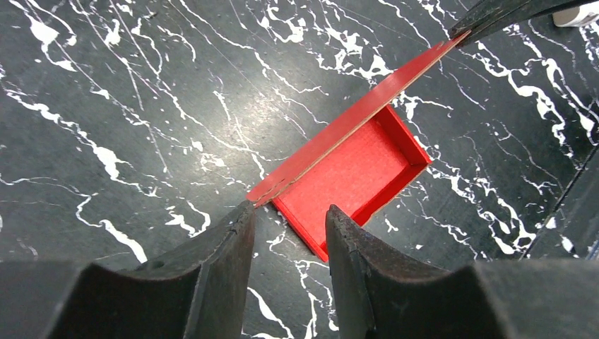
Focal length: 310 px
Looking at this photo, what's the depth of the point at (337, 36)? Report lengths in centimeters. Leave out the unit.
28
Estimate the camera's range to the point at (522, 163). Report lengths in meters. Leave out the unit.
0.32
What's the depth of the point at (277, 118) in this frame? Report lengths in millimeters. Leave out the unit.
266
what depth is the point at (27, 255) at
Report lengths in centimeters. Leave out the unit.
22
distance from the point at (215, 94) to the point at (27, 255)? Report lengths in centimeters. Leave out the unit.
18
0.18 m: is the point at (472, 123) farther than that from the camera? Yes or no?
yes
